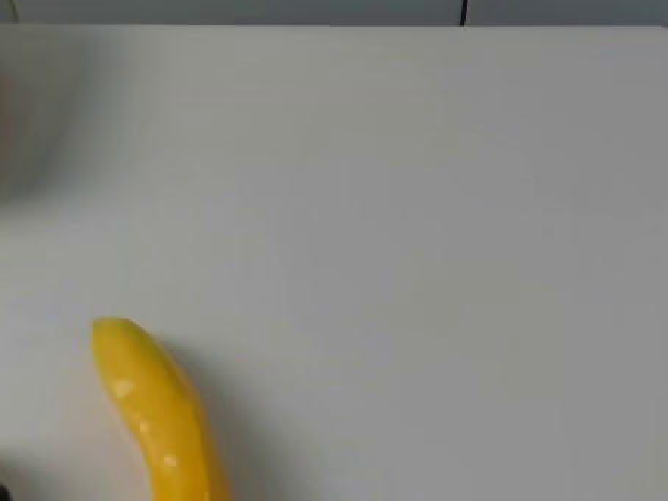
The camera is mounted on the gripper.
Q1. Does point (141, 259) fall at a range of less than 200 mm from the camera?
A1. no

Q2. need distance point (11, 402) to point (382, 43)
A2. 366 mm

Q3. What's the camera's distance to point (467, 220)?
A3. 530 mm

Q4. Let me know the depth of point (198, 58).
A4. 632 mm

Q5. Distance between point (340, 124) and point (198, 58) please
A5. 121 mm

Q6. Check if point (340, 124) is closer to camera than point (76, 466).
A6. no

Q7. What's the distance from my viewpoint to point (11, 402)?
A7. 435 mm

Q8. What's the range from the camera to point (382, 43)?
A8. 651 mm

